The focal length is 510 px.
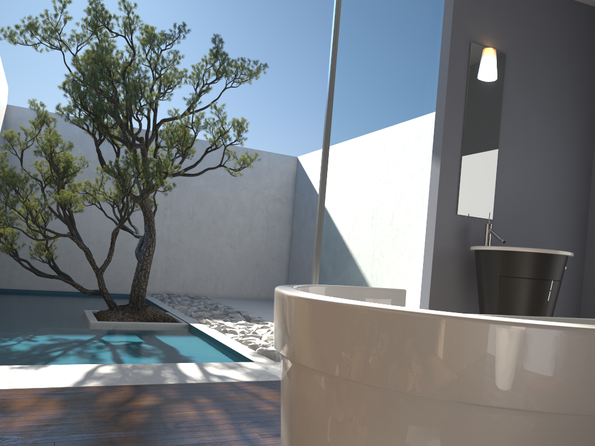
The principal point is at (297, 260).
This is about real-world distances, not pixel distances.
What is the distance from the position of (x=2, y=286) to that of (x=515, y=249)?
7366 millimetres

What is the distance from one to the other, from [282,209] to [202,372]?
6570mm

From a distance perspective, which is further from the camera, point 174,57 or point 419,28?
point 174,57

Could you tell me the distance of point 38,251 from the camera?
18.1ft

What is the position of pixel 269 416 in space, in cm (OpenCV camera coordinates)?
(-14, 77, 253)

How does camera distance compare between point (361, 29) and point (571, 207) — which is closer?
point (361, 29)

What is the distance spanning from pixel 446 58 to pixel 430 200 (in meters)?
1.03

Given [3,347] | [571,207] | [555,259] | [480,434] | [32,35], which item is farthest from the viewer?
[32,35]

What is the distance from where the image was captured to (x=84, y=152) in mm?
8162

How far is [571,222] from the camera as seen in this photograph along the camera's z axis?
4.33 m

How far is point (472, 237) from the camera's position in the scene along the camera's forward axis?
12.6 feet

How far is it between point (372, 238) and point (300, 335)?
267 centimetres

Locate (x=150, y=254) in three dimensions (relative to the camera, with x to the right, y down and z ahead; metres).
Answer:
(-1.64, -0.07, 5.74)

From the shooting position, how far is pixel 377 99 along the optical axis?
3.57 metres

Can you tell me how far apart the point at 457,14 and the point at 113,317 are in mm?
4290

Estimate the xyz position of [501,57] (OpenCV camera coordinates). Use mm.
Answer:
(1551, -1539, 3903)

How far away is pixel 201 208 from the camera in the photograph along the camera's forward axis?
902 centimetres

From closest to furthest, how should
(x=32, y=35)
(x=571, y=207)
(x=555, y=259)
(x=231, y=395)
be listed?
(x=231, y=395), (x=555, y=259), (x=571, y=207), (x=32, y=35)

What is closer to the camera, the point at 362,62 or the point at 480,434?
the point at 480,434

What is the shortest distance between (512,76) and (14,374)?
401 cm

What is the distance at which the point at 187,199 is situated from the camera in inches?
351

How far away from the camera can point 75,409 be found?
2402mm

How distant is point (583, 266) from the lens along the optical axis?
174 inches
